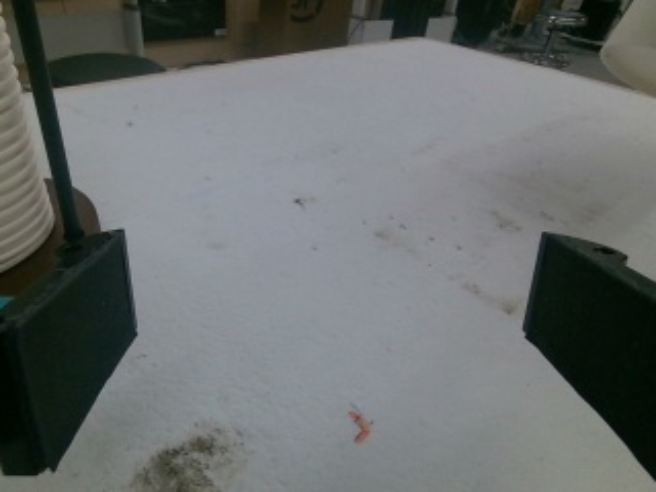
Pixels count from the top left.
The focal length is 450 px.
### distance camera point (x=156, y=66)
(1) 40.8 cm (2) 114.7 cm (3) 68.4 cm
(2)

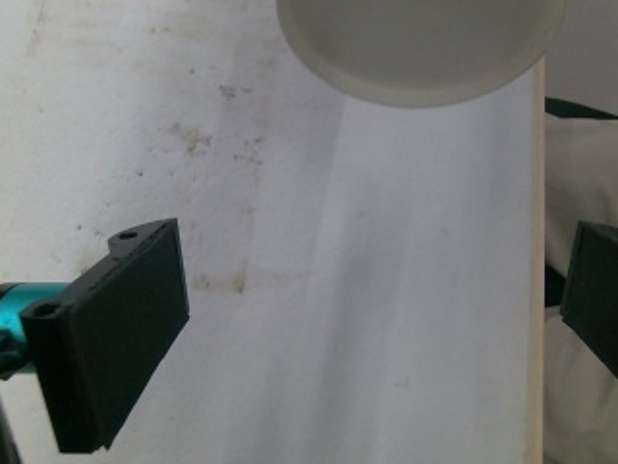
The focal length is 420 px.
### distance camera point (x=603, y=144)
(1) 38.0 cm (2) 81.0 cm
(1)

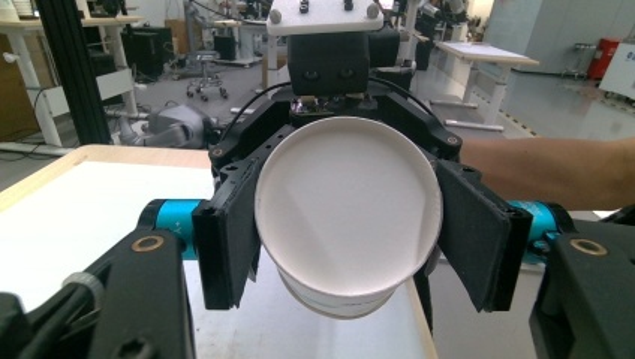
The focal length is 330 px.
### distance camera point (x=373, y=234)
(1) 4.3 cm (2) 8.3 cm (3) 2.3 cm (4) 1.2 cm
(2)

